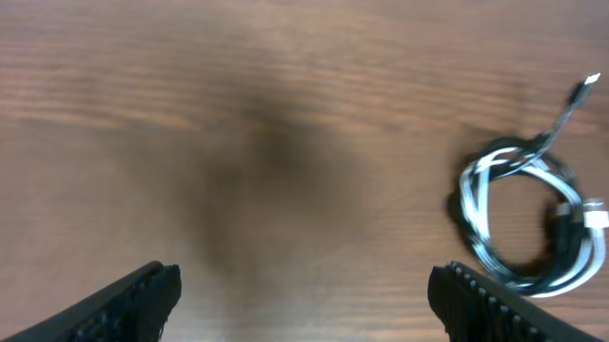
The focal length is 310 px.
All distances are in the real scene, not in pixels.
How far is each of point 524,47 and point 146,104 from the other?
0.403 m

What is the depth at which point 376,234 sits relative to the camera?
25.7 cm

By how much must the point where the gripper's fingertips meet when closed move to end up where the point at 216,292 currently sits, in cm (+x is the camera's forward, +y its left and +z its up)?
(13.1, 6.5, -5.5)

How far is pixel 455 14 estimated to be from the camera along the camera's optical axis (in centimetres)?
34.8

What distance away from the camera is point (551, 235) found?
0.922 feet

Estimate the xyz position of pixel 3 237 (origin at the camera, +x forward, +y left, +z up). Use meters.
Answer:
(0.216, 0.213, -0.046)

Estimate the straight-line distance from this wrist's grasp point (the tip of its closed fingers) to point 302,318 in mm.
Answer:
154

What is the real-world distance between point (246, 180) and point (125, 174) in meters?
0.094

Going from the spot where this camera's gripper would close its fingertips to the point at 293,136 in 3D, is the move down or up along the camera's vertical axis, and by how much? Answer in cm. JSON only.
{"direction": "up", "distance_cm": 6.5}

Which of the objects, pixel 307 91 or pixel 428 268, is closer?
pixel 428 268

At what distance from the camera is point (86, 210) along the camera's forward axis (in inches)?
9.01

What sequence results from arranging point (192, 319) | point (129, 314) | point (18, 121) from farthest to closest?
point (18, 121)
point (192, 319)
point (129, 314)

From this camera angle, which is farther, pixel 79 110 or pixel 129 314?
pixel 79 110

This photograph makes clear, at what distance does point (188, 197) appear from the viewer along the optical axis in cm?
24.3

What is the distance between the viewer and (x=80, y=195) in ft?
0.759

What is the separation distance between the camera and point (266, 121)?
0.272 metres

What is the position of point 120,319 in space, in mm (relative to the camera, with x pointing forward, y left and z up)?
(71, 43, -35)

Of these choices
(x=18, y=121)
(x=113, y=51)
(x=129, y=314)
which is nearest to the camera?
(x=129, y=314)

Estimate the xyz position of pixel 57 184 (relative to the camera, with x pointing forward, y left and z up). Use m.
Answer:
(0.231, 0.188, -0.010)

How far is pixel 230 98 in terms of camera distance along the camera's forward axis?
0.898 feet

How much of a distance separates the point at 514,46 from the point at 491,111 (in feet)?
0.328

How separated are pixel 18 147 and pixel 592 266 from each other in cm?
47.3

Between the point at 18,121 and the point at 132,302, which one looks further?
the point at 18,121

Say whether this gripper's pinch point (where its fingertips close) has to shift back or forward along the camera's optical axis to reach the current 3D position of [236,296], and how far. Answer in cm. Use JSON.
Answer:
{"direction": "forward", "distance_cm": 13.2}

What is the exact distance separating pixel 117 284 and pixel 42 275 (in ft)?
0.649

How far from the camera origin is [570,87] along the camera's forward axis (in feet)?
1.116

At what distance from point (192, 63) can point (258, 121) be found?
0.268 feet
